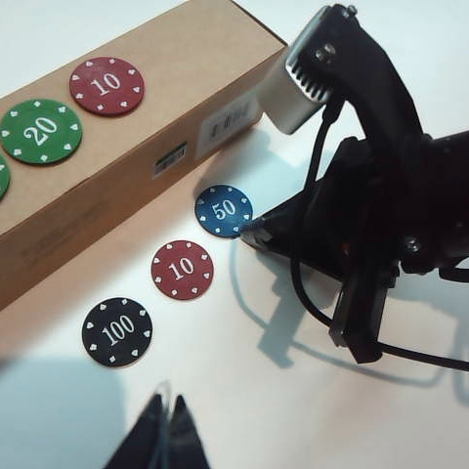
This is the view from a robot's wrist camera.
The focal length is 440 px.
How much jaw opening does the red chip near <182, 269> require?
(A) 0.8 cm (B) 3.8 cm (C) 1.3 cm (D) 2.2 cm
Answer: (B)
Measure the width of the black chip near <118, 331> from the image.
(A) 2.0 cm (B) 3.8 cm
Answer: (B)
Estimate the real-world distance between the long brown box near <36, 194> and the red chip near <182, 269>.
(A) 21.7 cm (B) 9.9 cm
Answer: (B)
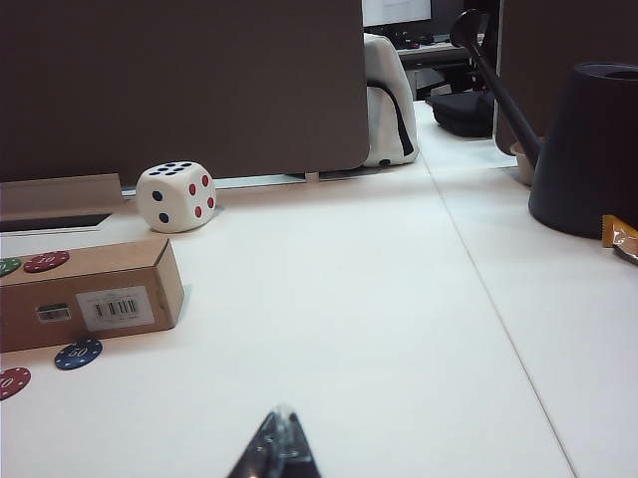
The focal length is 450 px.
How much jaw opening does the big die near <177, 196> require?
(A) 11.1 cm (B) 5.2 cm
Answer: (A)
